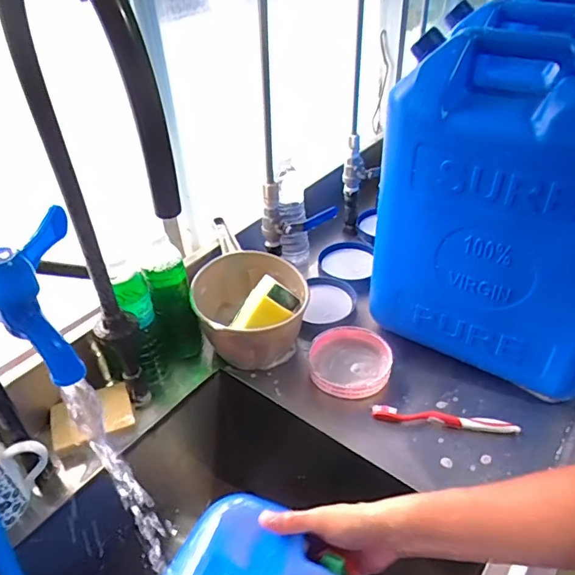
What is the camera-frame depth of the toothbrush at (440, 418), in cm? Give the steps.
Edges: (371, 411), (521, 428)
True size parallel to the image plane ≈ 19.9 cm
Apparent size = √((521 − 371)² + (428 − 411)²) = 151 px
Focal length ≈ 490 px
Depth = focal length × true size / apparent size = 490 × 19.9 / 151 = 64.6 cm
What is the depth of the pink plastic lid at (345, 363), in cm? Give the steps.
Edges: (308, 362), (393, 362)
True size parallel to the image plane ≈ 12.4 cm
Apparent size = 393 − 308 = 85 px
Depth = focal length × true size / apparent size = 490 × 12.4 / 85 = 71.5 cm
